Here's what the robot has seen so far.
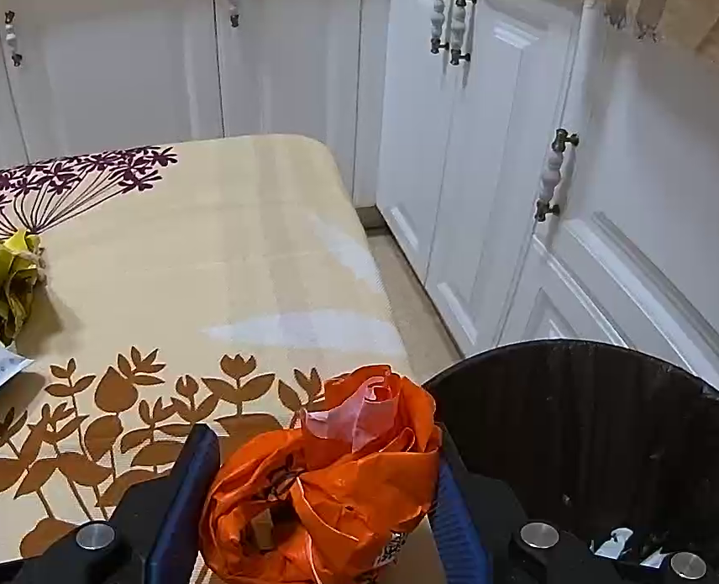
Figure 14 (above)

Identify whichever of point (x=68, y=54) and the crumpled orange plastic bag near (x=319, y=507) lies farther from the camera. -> point (x=68, y=54)
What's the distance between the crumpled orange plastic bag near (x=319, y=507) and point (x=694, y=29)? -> 392 millimeters
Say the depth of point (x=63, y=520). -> 130 millimeters
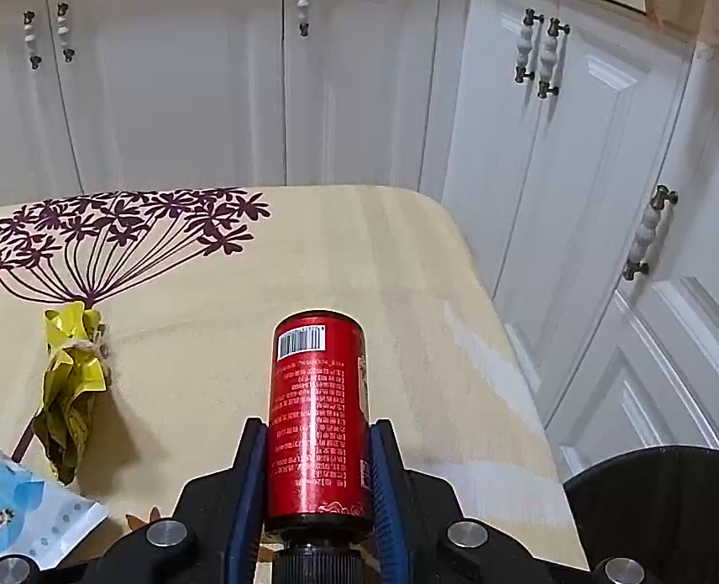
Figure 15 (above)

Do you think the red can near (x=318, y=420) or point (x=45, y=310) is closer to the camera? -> the red can near (x=318, y=420)
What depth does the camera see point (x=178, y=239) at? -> 246 millimeters
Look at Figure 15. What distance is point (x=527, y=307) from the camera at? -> 818 millimeters
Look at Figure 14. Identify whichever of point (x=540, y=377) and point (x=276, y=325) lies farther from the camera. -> point (x=540, y=377)
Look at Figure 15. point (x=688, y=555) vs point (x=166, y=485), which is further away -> point (x=688, y=555)
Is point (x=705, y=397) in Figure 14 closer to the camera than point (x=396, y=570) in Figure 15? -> nope
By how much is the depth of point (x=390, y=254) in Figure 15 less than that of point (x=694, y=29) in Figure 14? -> 39 millimeters
